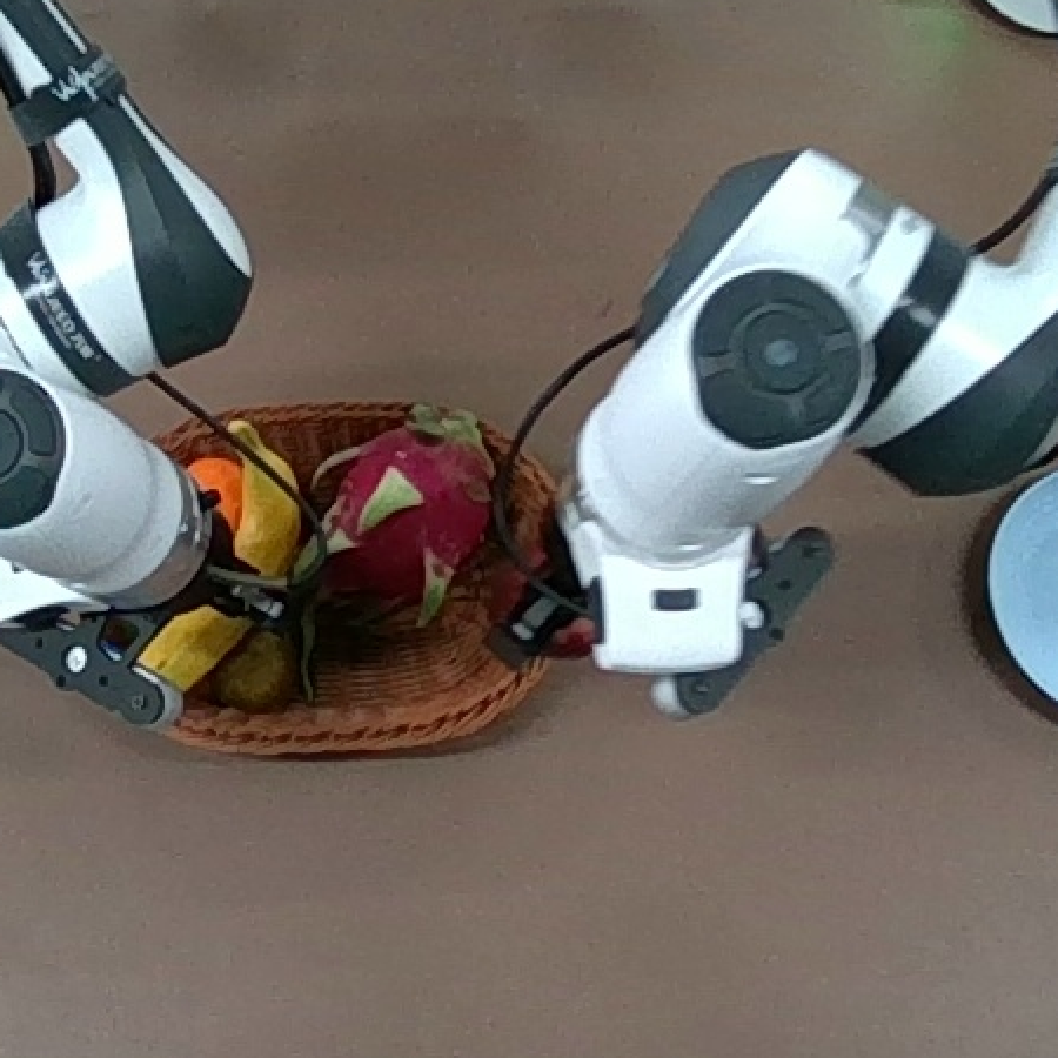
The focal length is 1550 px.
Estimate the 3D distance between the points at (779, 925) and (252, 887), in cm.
35.4
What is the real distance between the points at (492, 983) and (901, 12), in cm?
85.6
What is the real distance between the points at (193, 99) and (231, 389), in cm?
27.0
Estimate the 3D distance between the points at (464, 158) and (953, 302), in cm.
66.5
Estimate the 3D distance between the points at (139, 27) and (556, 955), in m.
0.82
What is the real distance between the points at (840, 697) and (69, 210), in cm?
63.8
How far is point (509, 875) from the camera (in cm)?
104.8
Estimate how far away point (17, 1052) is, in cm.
101.3
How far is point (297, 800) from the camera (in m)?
1.07
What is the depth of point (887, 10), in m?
1.30
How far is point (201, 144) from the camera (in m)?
1.25
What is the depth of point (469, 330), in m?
1.19
